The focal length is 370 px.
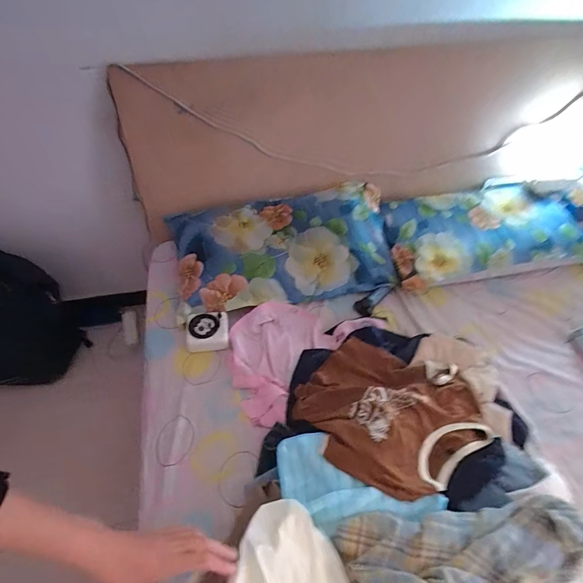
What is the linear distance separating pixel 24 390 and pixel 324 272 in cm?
139.9

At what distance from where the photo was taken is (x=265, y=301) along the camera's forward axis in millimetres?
1125

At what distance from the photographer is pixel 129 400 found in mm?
1624

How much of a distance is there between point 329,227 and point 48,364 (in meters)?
1.37

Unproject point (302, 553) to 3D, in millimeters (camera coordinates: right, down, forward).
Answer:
(17, 411, 577)

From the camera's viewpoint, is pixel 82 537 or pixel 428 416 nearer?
pixel 82 537

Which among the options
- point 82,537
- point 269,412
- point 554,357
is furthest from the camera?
point 554,357

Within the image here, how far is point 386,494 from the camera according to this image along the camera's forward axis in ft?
2.24

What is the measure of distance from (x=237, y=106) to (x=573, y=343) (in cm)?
126.9

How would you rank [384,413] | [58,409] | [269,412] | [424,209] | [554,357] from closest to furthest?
[384,413] → [269,412] → [554,357] → [424,209] → [58,409]

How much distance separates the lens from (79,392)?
1610 mm

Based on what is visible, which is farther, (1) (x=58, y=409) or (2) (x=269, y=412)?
(1) (x=58, y=409)

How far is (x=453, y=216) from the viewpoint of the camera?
134.3cm

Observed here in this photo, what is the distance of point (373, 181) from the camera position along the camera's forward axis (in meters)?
1.38

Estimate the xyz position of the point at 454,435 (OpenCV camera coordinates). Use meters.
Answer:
(0.347, 0.307, 0.784)

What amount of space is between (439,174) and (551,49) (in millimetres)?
503

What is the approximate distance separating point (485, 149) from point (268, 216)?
88.5 centimetres

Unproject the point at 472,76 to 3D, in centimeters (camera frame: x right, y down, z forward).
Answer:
(58.4, -69.4, 118.4)

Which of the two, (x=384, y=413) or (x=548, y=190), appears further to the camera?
(x=548, y=190)

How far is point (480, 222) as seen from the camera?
1.32 meters

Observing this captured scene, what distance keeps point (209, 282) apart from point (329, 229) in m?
0.42

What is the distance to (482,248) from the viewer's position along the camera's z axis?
1.23m

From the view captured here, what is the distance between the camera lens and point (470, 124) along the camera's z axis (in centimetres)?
130.4
